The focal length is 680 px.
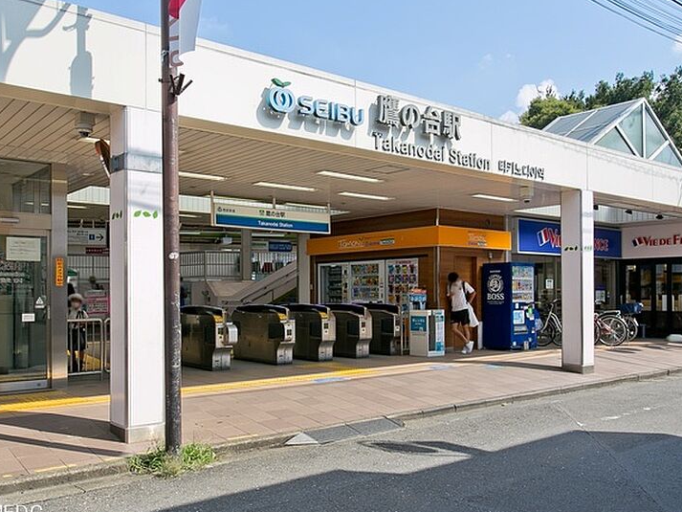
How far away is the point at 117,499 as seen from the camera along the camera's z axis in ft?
17.3

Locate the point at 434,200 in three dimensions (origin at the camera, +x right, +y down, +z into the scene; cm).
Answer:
(194, -115, 1392)

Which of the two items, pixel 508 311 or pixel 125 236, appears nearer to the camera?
pixel 125 236

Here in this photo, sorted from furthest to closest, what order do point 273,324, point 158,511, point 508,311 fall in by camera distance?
point 508,311
point 273,324
point 158,511

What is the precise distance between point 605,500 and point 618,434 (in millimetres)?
2579

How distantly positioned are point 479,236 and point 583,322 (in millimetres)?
4251

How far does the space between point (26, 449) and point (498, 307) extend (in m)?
11.2

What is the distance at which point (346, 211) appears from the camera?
52.0 feet

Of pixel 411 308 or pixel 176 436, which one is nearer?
pixel 176 436

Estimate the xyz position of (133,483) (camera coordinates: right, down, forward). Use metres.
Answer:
(-1.72, 1.89, 5.68)

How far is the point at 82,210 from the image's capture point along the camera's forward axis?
580 inches

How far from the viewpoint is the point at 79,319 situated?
432 inches

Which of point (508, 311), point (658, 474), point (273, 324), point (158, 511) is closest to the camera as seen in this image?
point (158, 511)

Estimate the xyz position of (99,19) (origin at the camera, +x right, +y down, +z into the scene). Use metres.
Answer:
(-2.30, -2.25, 6.46)

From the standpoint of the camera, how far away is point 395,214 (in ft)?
52.5

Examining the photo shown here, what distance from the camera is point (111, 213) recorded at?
22.8 ft

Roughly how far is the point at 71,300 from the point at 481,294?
8.89 m

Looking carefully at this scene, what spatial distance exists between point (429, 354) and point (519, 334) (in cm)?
265

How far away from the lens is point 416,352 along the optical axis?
1422 cm

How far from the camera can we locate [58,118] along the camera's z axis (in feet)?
24.0

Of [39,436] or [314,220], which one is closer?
[39,436]

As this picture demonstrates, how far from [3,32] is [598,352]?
1332 cm

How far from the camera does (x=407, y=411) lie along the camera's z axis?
8.42 meters
